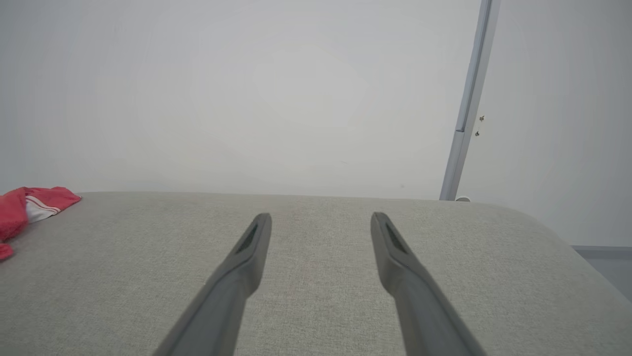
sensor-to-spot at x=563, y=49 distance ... 51.0 cm.
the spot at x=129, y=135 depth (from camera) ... 65.0 cm.
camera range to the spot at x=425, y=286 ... 7.0 cm.
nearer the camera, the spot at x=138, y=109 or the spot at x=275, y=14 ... The spot at x=275, y=14.
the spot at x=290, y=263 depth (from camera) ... 30.7 cm.
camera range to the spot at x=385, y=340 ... 22.5 cm.
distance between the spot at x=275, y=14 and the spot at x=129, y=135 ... 49.5 cm.
